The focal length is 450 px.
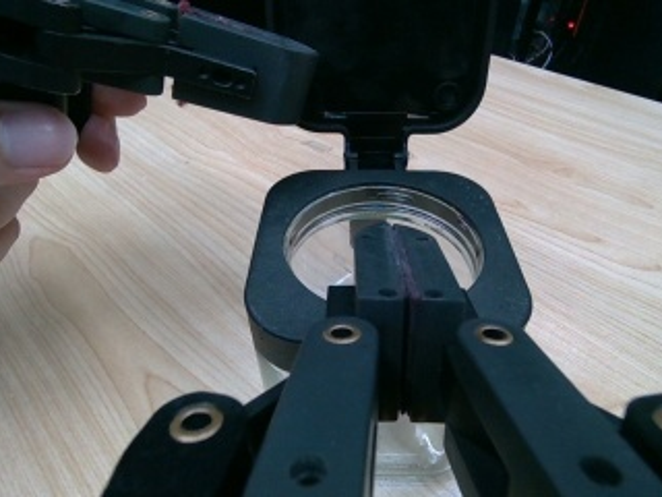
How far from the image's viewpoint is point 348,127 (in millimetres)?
159

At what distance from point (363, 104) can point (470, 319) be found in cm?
10.3

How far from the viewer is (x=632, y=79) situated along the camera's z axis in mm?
1270

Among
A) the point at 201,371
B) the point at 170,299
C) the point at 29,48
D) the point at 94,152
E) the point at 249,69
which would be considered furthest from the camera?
the point at 170,299

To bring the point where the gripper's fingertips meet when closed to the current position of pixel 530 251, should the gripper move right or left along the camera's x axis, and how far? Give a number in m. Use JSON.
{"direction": "right", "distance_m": 0.096}

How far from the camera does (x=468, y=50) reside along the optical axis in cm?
14.6

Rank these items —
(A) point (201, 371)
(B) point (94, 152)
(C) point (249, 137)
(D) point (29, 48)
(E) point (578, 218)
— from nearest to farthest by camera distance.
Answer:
(D) point (29, 48)
(B) point (94, 152)
(A) point (201, 371)
(E) point (578, 218)
(C) point (249, 137)

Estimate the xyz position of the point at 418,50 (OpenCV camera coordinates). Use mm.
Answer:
(29, -65, 147)

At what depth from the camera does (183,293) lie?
0.226 m

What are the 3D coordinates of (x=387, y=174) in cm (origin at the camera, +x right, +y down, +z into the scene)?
(1.9, -2.4, 14.8)

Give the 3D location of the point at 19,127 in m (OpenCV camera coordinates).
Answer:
(-0.076, -0.030, 0.113)

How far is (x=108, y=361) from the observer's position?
0.645ft

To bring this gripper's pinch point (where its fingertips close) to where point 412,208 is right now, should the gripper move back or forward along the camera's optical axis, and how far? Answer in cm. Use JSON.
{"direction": "forward", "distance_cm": 3.0}

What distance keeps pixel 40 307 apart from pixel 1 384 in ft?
0.137

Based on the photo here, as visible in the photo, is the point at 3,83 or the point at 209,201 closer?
the point at 3,83

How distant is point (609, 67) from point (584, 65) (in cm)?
10.8

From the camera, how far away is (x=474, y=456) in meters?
0.066

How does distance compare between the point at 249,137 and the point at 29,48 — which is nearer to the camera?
the point at 29,48

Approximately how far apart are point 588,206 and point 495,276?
0.218m

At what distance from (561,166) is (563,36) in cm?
151.6

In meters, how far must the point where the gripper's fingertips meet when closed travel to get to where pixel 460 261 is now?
0.025

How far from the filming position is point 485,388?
0.060 m

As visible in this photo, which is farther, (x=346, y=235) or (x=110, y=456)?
(x=110, y=456)

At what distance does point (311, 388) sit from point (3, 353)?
201 millimetres

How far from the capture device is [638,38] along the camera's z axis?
4.027ft

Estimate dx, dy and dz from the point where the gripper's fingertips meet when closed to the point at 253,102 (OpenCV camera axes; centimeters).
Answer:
(-3.7, -5.0, 2.3)

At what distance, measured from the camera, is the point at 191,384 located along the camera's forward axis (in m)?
0.187
